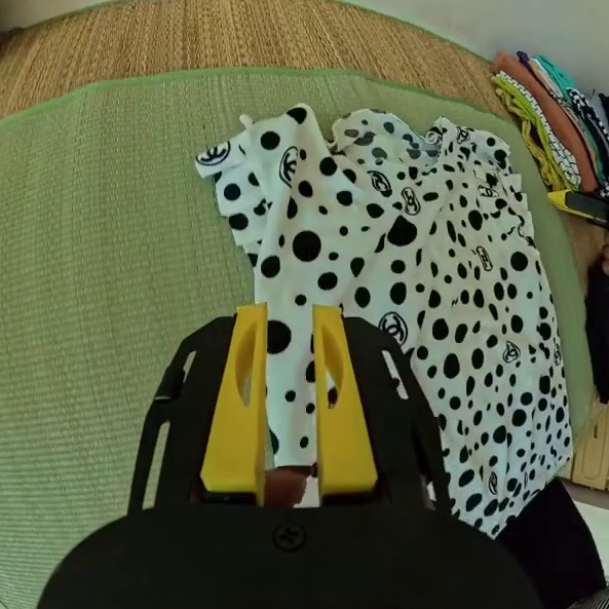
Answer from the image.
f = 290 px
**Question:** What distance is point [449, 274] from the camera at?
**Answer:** 0.336 metres

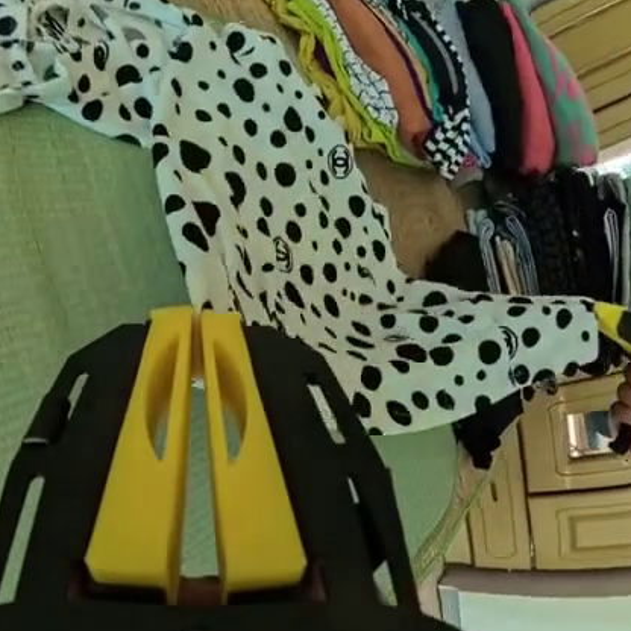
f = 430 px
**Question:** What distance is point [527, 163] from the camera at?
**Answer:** 0.894 metres

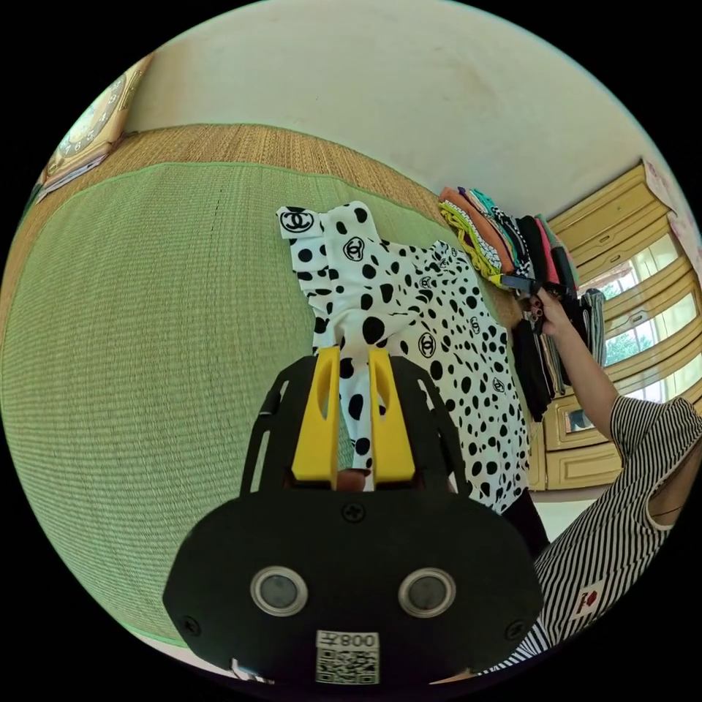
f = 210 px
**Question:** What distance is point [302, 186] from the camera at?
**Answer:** 0.295 metres

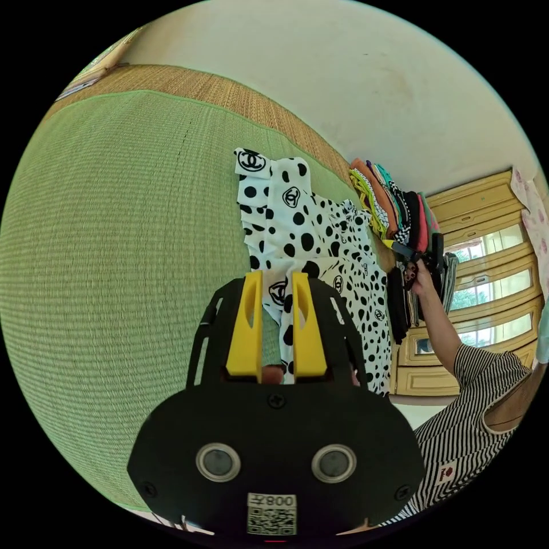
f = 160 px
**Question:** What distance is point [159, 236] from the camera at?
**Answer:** 0.143 metres

